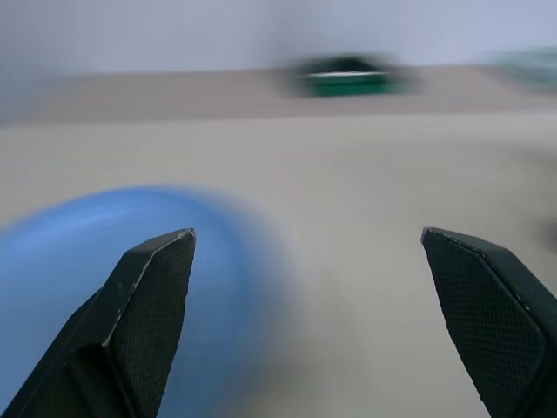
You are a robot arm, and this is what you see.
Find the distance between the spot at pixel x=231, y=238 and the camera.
24.3cm
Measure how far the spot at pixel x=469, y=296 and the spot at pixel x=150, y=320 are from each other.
7.0cm
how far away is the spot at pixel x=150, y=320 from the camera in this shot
6.9cm
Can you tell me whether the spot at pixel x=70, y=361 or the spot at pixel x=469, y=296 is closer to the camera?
the spot at pixel x=70, y=361
